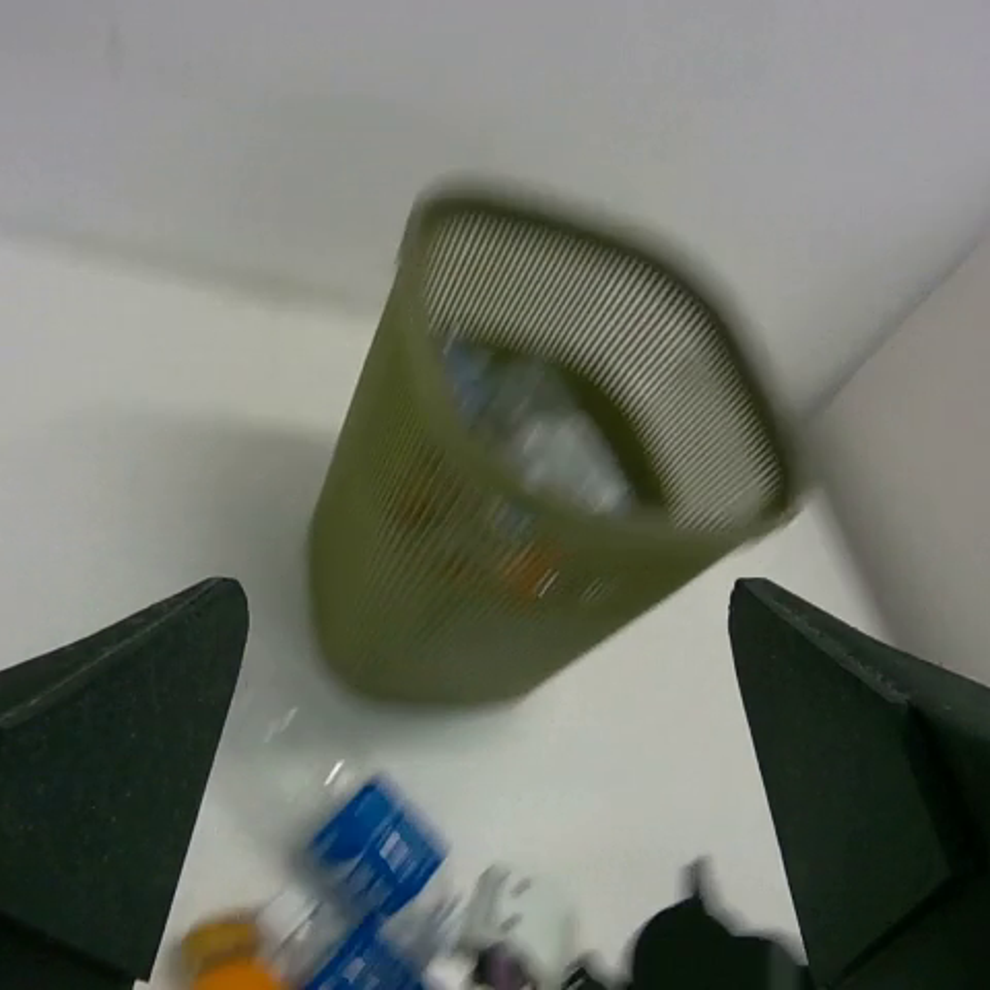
(1) From the spot where the gripper fingertips meet, where is the orange bottle? I want three numbers in cm, along the camera axes x right, y up, z forward.
Solution: [-15.5, -22.8, 28.4]
